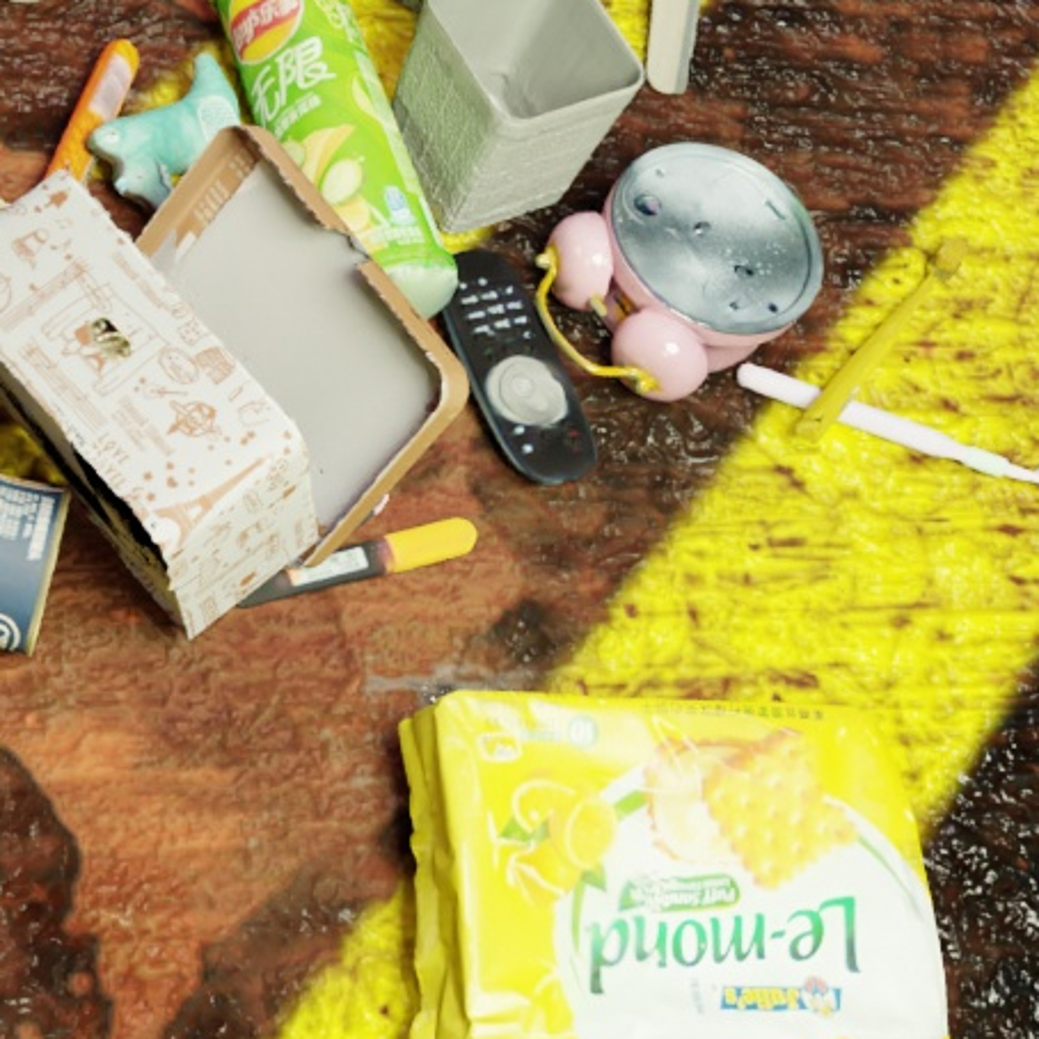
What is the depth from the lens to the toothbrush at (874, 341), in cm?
111.5
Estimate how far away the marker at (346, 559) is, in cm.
98.8
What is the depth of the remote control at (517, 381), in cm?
105.6
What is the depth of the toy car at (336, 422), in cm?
100.9
